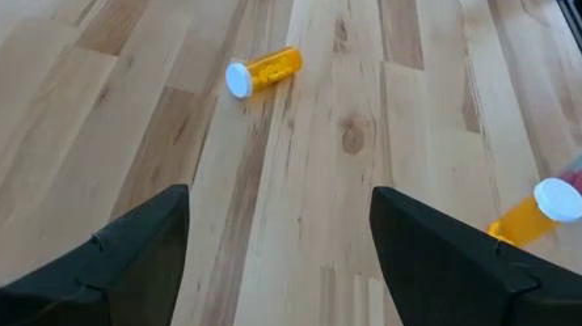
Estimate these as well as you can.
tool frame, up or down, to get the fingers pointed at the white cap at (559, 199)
Down.

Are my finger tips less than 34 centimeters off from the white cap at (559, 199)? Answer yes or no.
Yes.

